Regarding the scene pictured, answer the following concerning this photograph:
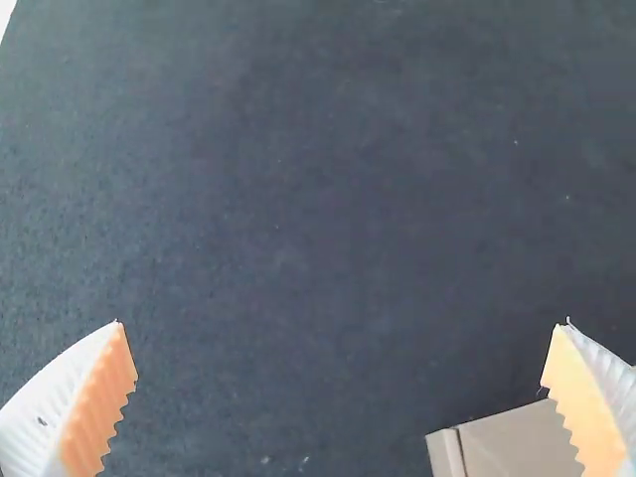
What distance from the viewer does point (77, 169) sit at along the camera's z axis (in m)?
0.416

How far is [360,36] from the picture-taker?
457 millimetres

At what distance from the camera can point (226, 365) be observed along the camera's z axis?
0.348m

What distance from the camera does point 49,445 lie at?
0.263 feet

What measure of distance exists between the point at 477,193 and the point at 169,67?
29.3 cm

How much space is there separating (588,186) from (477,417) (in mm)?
200

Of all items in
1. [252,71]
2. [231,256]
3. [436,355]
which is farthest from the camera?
[252,71]

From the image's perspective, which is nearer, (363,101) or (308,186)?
(308,186)

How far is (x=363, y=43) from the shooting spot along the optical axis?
0.453 metres

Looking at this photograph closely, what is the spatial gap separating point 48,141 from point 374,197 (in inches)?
12.00

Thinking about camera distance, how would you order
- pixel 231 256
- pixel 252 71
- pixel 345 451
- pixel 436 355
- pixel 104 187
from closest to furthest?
pixel 345 451 → pixel 436 355 → pixel 231 256 → pixel 104 187 → pixel 252 71

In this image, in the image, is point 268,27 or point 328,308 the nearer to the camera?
point 328,308

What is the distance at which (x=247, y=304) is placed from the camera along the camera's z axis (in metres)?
0.364

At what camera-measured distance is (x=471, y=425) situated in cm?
24.3

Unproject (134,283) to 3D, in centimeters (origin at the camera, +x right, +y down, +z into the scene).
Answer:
(-15.1, 2.6, 37.2)

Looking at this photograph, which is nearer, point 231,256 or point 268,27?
point 231,256

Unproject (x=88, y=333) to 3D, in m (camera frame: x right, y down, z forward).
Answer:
(-0.186, 0.062, 0.358)

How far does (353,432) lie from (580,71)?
36.8 centimetres

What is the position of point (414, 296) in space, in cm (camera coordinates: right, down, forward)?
(4.8, 3.2, 36.1)

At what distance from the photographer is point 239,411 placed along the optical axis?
33.5cm

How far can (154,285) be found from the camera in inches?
14.61

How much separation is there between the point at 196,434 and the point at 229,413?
27 mm

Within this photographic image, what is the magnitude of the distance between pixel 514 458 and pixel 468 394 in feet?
0.325
